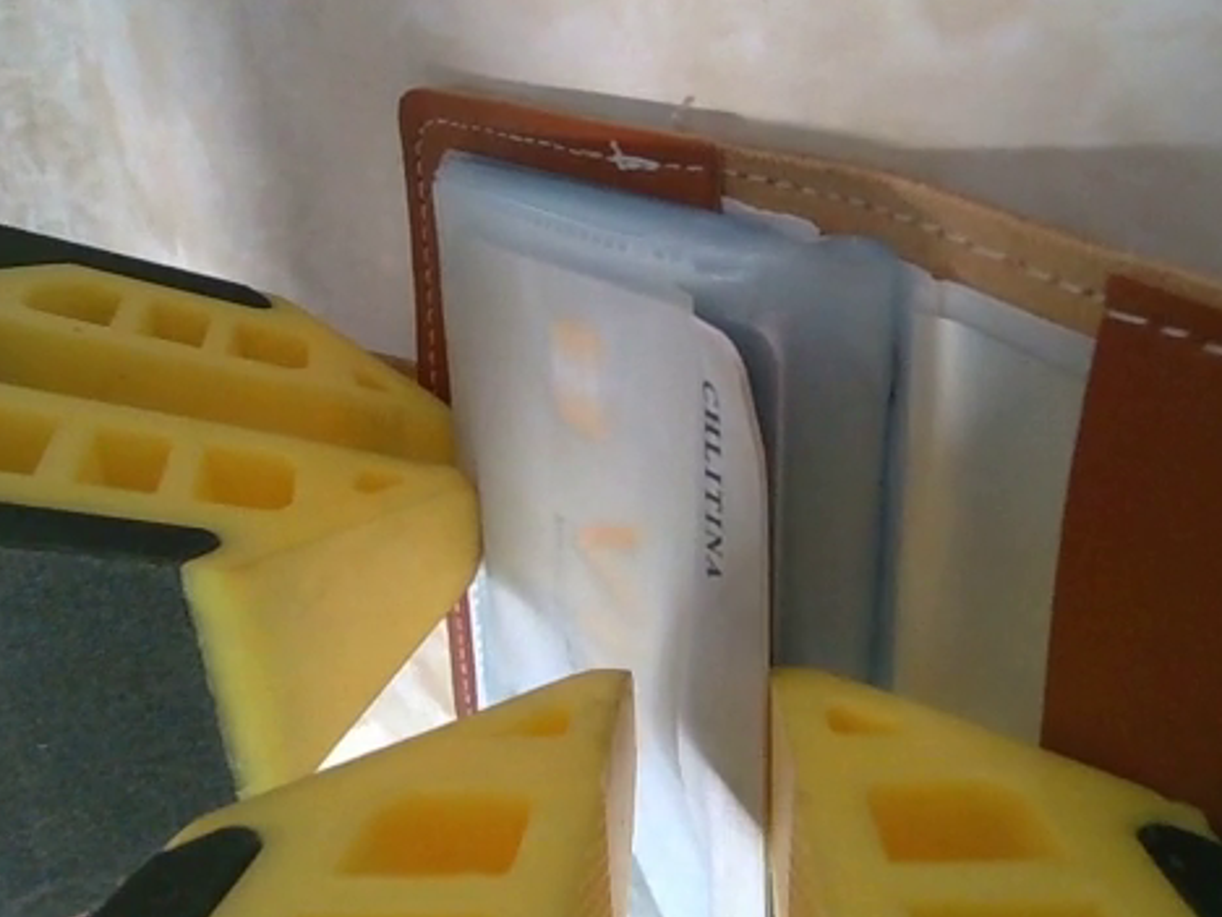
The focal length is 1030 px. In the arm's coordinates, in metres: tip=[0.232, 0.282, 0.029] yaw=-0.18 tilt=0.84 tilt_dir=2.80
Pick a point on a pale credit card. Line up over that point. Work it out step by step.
Pale credit card: at (643, 450)
Where the gripper would land: (709, 713)
Error right in the picture ≈ -0.009 m
Error up in the picture ≈ 0.023 m
Picture right, in the arm's axes = (cos(yaw), sin(yaw)) = (cos(-0.18), sin(-0.18)) = (0.984, -0.179)
Picture up, in the arm's axes = (-sin(yaw), cos(yaw)) = (0.179, 0.984)
Move = error right * picture right + error up * picture up = -0.009 * (0.984, -0.179) + 0.023 * (0.179, 0.984) = (-0.005, 0.024) m
Goal = tip + move = (0.232, 0.282) + (-0.005, 0.024) = (0.227, 0.306) m
Distance to move = sqrt((-0.005)^2 + 0.024^2) = 0.025 m
Lined up before moving (within 0.02 m)? 0.025 >= 0.02, so no
